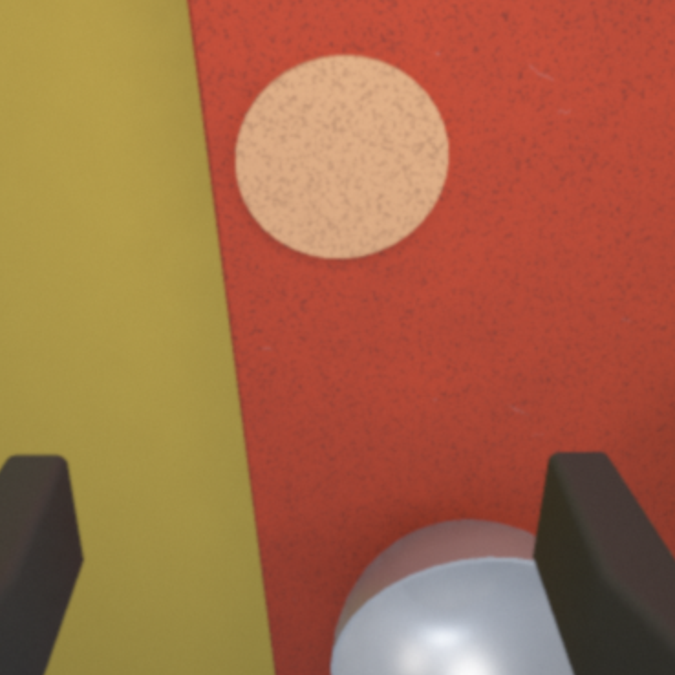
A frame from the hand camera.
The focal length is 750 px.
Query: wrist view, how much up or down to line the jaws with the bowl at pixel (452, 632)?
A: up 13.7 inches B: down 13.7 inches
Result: B: down 13.7 inches
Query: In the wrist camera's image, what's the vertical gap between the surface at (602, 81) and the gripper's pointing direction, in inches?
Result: up 0.5 inches
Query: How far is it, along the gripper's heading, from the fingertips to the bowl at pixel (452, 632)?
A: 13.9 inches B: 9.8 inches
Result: B: 9.8 inches
